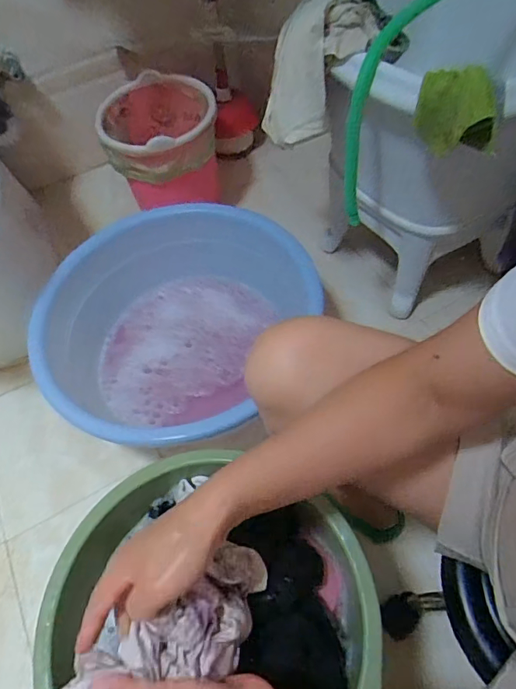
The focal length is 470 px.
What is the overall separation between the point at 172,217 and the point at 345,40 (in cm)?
44.8

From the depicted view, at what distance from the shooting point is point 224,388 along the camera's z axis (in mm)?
902

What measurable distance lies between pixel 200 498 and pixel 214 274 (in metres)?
0.705

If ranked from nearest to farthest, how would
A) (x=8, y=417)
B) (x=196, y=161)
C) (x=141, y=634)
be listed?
(x=141, y=634) → (x=8, y=417) → (x=196, y=161)

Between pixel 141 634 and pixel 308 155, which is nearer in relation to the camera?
pixel 141 634

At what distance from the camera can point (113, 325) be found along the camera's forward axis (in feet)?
3.271

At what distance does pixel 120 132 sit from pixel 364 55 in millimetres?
654

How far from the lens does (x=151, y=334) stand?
98.3 centimetres

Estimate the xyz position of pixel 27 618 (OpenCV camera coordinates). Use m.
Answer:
(-0.367, 0.436, 0.749)

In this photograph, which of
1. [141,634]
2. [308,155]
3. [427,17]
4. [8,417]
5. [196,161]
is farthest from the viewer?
[308,155]

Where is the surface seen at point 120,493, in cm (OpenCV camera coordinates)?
(-15.3, 16.6, 52.6)

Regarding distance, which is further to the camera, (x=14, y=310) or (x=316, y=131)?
(x=14, y=310)

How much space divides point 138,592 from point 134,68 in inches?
51.95

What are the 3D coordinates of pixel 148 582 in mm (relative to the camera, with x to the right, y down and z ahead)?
(-79, 171, 339)

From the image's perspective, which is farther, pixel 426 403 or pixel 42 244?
pixel 42 244

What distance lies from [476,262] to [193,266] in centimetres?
60.2

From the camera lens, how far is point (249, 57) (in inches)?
46.32

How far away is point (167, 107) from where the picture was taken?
1.109 meters

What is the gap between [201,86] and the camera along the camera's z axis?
1.068 metres

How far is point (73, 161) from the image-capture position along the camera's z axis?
4.341 feet

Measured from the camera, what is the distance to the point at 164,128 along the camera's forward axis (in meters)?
1.142

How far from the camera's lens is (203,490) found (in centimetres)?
37.0

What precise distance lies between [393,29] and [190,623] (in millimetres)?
725
